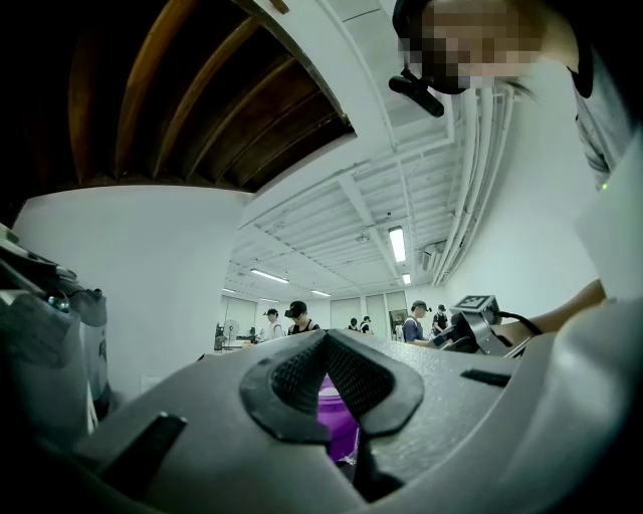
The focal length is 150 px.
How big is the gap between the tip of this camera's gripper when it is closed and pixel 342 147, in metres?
1.33

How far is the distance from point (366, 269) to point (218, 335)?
6.04 meters

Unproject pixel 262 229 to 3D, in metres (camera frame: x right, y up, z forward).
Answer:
(-1.051, 0.470, 2.496)

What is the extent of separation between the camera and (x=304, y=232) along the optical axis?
2.61 m

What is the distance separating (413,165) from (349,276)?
351.5 cm

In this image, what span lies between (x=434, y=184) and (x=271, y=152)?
1900 mm

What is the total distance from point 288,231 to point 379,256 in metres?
2.09

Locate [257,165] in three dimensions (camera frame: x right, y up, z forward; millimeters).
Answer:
(-603, 838, 1203)

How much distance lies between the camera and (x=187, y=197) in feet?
3.26

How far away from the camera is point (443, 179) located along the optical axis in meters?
1.47

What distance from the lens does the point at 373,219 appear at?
2244mm

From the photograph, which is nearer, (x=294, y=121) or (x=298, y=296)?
(x=294, y=121)

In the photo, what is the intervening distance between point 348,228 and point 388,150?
1.50m

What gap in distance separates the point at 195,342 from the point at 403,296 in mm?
5171

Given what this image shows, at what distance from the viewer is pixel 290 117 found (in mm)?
855

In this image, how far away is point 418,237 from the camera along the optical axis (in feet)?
8.66

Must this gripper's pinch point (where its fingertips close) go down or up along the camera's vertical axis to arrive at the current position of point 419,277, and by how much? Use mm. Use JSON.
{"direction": "down", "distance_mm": 602}

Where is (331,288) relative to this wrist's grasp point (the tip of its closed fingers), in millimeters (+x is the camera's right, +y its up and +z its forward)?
(243, -1038, 4952)

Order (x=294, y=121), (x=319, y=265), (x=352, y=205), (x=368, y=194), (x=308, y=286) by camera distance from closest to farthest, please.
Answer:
(x=294, y=121) → (x=368, y=194) → (x=352, y=205) → (x=319, y=265) → (x=308, y=286)

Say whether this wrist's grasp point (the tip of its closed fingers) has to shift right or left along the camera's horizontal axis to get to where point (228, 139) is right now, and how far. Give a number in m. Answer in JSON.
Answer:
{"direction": "left", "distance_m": 0.696}

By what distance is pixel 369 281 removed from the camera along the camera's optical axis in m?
4.83

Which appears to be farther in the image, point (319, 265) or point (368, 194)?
point (319, 265)

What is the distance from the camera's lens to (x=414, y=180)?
1.56m

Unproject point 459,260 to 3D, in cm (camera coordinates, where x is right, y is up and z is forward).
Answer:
(301.2, -8.9, 270.2)

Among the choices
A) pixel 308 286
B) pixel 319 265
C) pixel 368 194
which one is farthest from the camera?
pixel 308 286

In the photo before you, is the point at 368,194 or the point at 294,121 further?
the point at 368,194

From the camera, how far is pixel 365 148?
1056mm
